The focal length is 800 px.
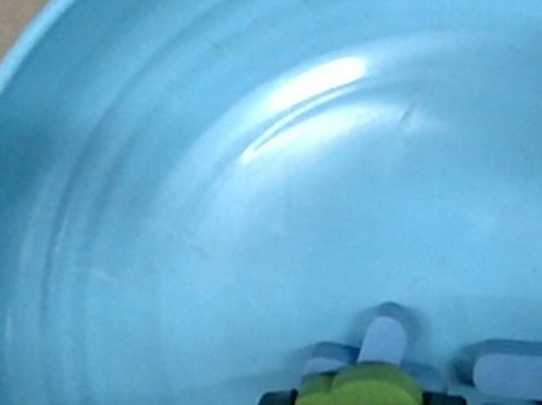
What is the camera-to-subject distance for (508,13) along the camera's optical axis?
0.476 feet

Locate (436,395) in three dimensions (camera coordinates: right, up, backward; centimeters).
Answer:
(3.3, -3.9, -15.8)

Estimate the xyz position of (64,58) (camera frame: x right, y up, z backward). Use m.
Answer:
(-0.038, 0.027, -0.158)

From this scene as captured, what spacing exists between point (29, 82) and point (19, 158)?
17 millimetres

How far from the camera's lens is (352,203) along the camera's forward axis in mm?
163

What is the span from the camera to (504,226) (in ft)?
0.508

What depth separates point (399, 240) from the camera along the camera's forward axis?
16.2cm

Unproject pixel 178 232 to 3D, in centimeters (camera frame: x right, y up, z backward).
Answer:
(-1.9, -0.6, -17.5)

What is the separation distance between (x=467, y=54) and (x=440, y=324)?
0.056m

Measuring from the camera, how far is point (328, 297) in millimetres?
169

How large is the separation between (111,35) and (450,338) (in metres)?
0.090

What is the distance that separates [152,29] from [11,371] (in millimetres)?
79

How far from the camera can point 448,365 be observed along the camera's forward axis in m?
0.163

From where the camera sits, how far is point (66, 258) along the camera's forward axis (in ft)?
0.587

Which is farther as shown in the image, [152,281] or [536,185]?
[152,281]

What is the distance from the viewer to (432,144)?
0.156 m

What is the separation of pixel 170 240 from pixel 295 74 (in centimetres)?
4.5

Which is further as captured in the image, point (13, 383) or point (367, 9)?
point (13, 383)

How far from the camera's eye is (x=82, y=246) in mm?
178

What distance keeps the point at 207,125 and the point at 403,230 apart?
0.150ft
